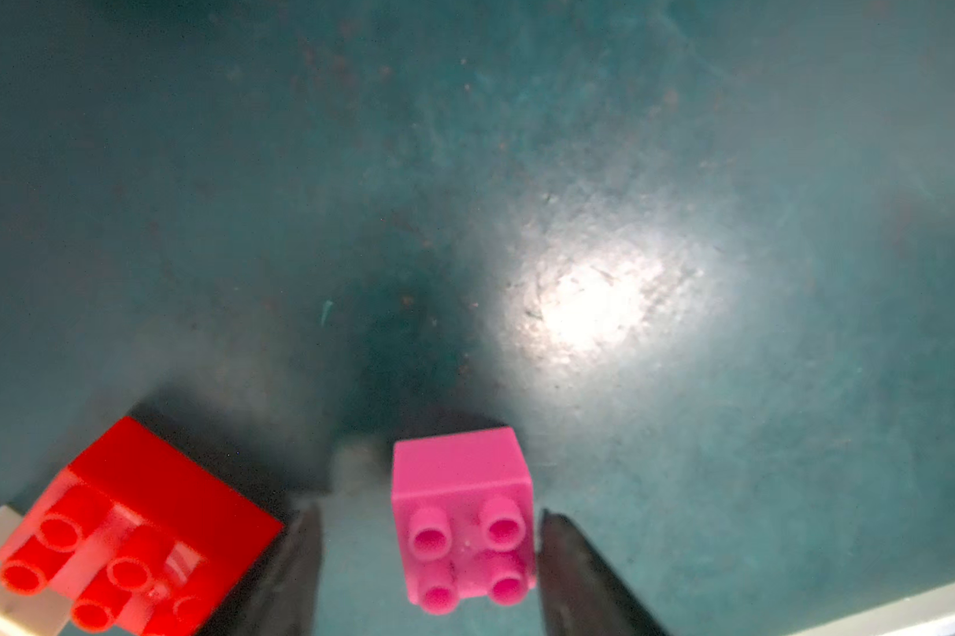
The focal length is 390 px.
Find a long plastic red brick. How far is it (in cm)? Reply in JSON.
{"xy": [141, 538], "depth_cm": 7.8}
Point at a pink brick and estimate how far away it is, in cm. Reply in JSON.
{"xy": [461, 493], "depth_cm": 7.7}
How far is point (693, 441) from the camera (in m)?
0.104
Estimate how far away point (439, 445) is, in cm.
9.0
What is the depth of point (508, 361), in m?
0.095
